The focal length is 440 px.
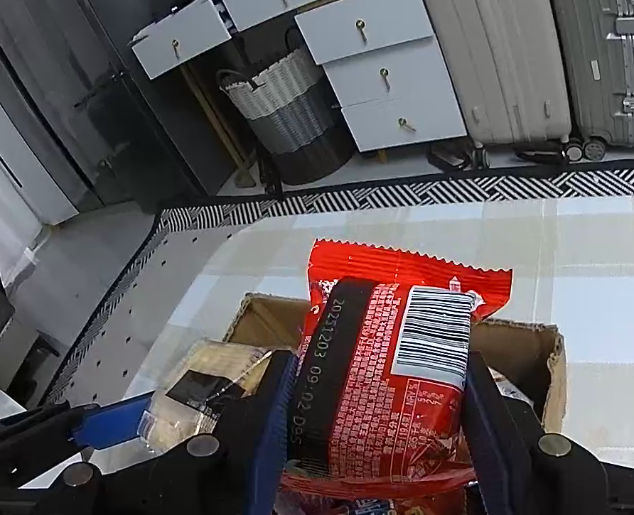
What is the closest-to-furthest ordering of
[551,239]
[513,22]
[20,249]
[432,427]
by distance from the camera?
[432,427] < [551,239] < [513,22] < [20,249]

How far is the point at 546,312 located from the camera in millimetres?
285

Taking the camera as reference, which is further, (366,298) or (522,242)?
(522,242)

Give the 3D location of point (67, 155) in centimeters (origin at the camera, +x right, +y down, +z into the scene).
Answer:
(-154.5, -60.9, 230.2)

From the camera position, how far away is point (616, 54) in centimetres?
79.7

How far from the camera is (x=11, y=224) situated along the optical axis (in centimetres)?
292.4

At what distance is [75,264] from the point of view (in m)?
2.350

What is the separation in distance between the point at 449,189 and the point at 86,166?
82.03 inches

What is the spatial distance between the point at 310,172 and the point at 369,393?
154.1 cm

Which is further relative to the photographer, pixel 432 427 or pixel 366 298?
pixel 366 298

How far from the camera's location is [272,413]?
0.303ft

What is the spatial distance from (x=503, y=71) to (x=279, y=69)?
715mm

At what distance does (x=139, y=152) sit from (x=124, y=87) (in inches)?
14.40

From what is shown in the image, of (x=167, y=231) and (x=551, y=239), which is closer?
(x=551, y=239)

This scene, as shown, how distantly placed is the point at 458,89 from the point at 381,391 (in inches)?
46.80

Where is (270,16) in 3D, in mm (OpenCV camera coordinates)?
(-159, -714, 1158)

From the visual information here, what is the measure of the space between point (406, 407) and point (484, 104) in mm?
1195

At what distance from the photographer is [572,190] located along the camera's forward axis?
988 millimetres

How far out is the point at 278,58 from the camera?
4.529 ft

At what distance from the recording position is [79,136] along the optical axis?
206.5 cm

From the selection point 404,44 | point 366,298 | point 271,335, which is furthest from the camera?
point 404,44

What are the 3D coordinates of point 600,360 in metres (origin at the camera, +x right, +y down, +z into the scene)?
(0.184, 0.069, 0.237)

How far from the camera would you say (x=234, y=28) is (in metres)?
1.227
